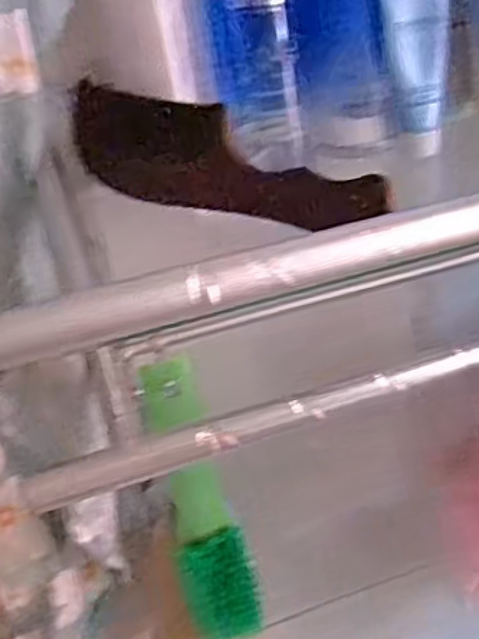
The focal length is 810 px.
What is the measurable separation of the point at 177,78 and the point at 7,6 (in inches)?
3.28

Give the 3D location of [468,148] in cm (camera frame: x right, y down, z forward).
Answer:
(13.3, -9.9, 45.7)

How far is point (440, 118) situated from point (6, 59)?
0.213 m

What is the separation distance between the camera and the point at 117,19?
1.321 ft

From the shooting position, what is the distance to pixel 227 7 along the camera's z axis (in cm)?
40.0

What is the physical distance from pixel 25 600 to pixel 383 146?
341mm

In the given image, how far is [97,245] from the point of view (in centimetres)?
47.9

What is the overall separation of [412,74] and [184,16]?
116 millimetres

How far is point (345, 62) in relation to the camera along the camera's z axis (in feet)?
1.359

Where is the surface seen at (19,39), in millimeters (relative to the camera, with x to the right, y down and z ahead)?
(-91, -118, 364)

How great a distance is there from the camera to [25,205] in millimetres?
384

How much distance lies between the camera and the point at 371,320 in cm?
59.5

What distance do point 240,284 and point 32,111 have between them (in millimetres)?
153

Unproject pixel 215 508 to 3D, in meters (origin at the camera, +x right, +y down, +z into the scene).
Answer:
(-0.013, 0.110, 0.476)

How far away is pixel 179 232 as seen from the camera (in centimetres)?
47.4

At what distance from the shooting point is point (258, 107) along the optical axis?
0.424 metres

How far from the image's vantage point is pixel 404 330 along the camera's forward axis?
57.7cm
